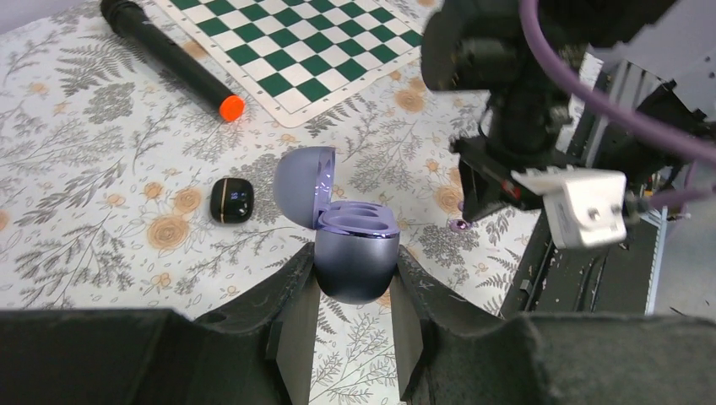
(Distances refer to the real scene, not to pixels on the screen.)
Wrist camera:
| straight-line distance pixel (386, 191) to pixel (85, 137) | 35.4 centimeters. |
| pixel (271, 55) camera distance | 53.4 centimeters. |
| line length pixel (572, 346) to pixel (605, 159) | 60.3 centimeters. |
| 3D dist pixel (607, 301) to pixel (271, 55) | 55.0 centimeters. |
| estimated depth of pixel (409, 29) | 62.8 centimeters. |
